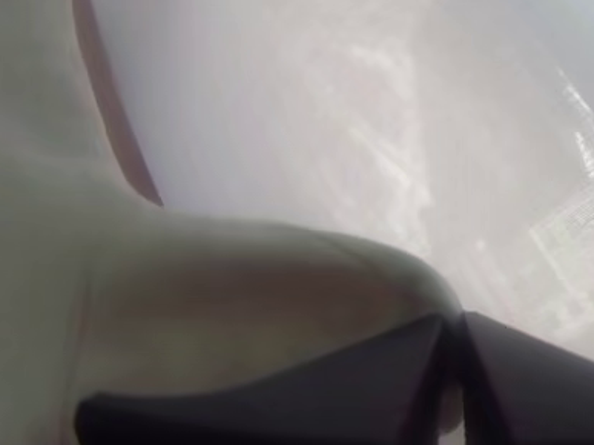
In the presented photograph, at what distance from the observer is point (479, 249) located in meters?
0.380

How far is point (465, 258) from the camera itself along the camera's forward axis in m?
0.382

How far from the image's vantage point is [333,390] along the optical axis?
60 millimetres

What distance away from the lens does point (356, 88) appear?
0.414 m

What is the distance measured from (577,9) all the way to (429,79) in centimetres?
12.8

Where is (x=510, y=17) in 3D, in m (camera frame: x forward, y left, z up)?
(0.346, -0.152, 0.153)

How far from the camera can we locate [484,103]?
0.370 metres

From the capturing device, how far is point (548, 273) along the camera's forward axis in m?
0.353

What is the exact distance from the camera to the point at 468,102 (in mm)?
377

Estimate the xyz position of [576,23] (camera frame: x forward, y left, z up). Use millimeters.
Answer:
(312, -189, 141)

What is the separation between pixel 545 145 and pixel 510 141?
0.089 feet

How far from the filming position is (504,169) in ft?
1.196

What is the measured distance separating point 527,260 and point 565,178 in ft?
0.223

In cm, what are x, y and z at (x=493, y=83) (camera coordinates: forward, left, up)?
(36.3, -14.3, 10.4)

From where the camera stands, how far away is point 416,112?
1.304 feet
